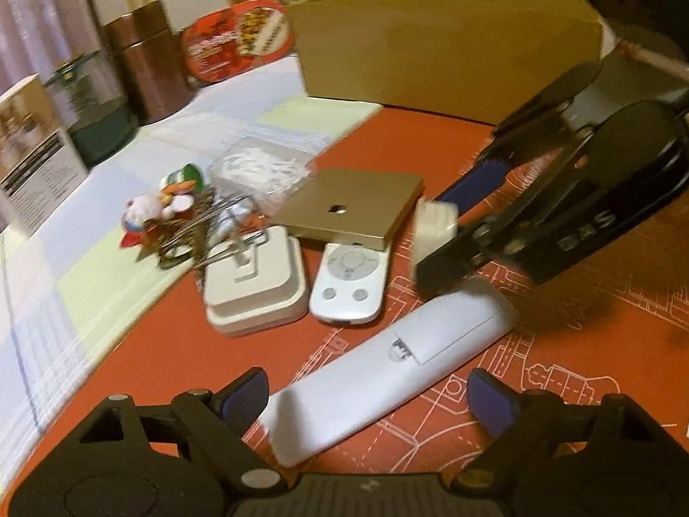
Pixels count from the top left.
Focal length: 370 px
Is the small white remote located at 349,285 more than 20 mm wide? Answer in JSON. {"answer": true}
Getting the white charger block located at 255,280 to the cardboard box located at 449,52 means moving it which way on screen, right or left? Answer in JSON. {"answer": "right"}
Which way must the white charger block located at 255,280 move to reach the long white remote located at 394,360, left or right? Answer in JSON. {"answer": "right"}
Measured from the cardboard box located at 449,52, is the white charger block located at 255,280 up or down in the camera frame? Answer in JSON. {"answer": "down"}
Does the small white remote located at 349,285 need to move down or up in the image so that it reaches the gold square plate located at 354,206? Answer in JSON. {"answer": "up"}
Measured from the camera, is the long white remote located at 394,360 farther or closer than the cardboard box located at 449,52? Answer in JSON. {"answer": "closer"}
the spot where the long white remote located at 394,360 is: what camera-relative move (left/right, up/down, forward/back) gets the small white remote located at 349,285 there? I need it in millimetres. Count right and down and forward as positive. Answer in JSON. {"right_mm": 23, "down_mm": 36, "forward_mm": -34}
